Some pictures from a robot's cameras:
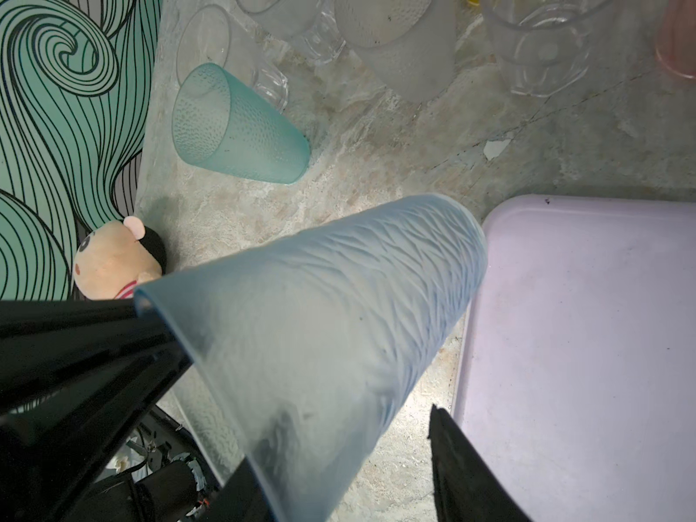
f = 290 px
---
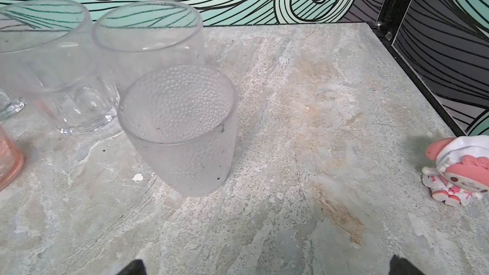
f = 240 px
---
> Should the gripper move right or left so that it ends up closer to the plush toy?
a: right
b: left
a: right
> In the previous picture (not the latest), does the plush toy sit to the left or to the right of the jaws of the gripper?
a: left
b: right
a: left
